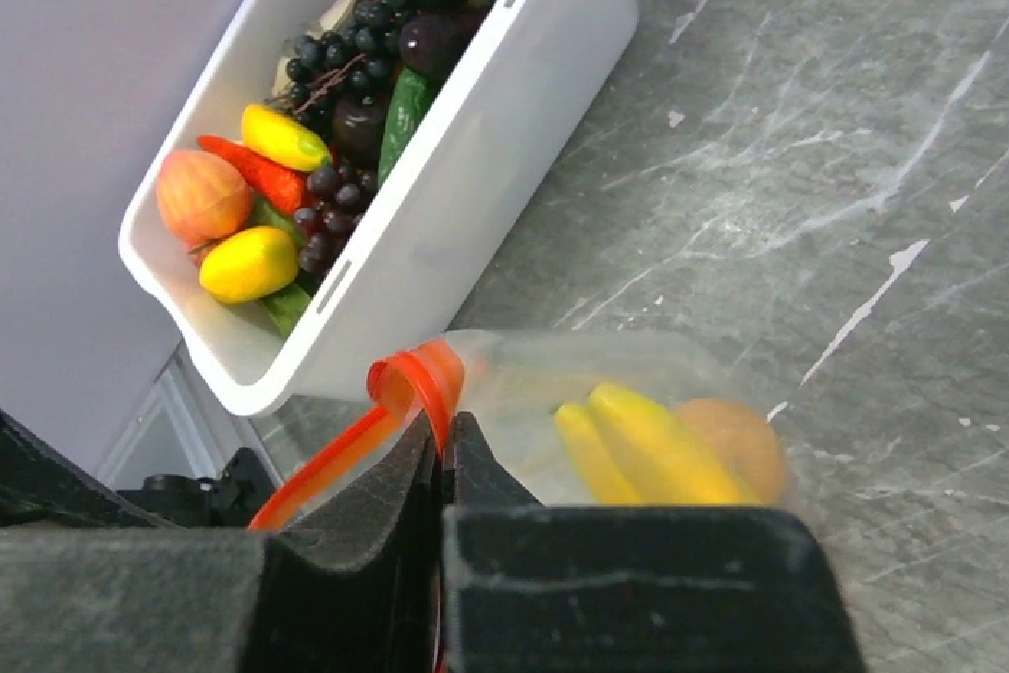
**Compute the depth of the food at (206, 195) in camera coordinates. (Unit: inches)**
about 19.4 inches

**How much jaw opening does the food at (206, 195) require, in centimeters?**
about 7.6 centimeters

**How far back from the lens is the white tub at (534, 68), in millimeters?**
about 399 millimeters

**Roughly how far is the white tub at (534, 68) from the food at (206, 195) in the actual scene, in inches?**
about 10.8 inches

